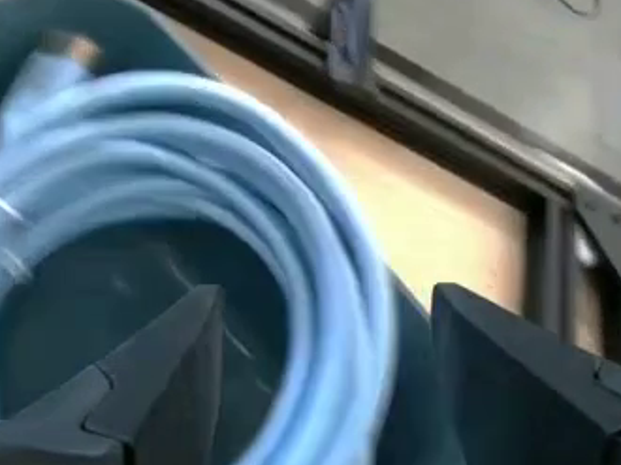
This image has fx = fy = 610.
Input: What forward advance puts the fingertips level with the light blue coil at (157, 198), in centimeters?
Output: approximately 8.8 cm
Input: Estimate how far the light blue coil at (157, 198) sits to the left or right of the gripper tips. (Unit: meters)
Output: left 0.051 m
